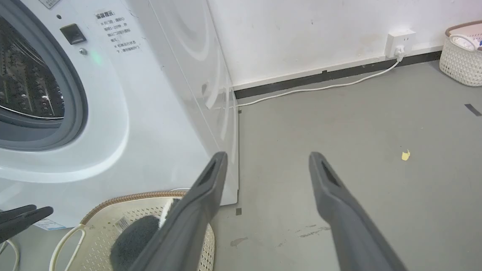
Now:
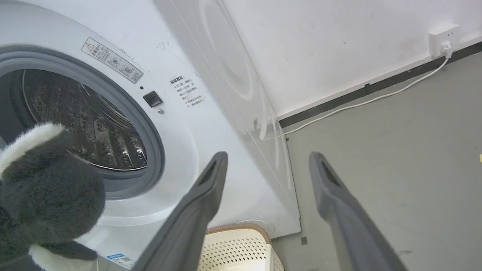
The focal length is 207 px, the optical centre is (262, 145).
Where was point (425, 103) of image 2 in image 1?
[370, 100]
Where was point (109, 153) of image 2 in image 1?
[24, 95]
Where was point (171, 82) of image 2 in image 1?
[97, 17]
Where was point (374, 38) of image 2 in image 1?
[340, 26]
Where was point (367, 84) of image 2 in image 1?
[325, 70]
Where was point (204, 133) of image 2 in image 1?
[137, 87]
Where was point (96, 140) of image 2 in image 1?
[6, 76]
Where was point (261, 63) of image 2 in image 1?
[223, 23]
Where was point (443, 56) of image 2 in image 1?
[395, 59]
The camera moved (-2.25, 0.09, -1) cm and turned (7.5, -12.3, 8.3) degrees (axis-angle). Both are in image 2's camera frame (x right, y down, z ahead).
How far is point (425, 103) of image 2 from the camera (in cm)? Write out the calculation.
Match in image 1: (370, 100)
Lens distortion: small
Corrected for the turn = (370, 100) rotated by (-7.5, 12.3, -8.3) degrees = (423, 103)
Shift in x = 423 - 425 = -2 px, too small to triangulate
Depth ~ 70.7 cm
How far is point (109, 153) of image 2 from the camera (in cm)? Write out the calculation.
Match in image 1: (24, 95)
Lens distortion: too large to triangulate
Depth ~ 57.4 cm
